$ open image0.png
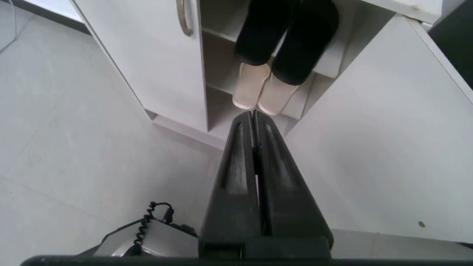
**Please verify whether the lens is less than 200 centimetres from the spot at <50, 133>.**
yes

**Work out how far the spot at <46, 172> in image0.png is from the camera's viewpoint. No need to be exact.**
102 centimetres

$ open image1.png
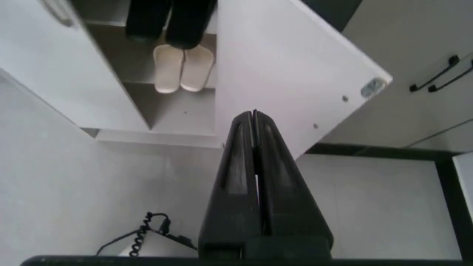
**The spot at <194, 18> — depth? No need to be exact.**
53 centimetres

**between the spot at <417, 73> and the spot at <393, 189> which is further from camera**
the spot at <393, 189>

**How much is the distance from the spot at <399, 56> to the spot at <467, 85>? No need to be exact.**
28 centimetres

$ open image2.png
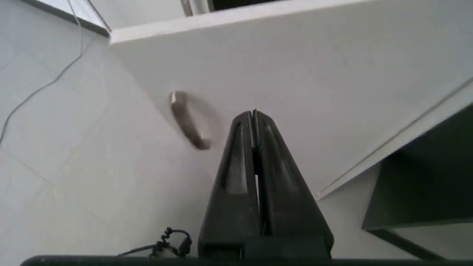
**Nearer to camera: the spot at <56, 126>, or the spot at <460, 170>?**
the spot at <460, 170>

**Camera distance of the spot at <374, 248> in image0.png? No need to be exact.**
98 centimetres

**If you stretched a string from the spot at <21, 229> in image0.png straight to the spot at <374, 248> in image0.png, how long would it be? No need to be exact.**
143 centimetres

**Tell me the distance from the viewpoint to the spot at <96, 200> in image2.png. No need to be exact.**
100 centimetres

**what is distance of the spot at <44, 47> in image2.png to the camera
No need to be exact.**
139 centimetres

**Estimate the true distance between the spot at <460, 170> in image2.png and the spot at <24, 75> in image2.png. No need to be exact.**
188 centimetres

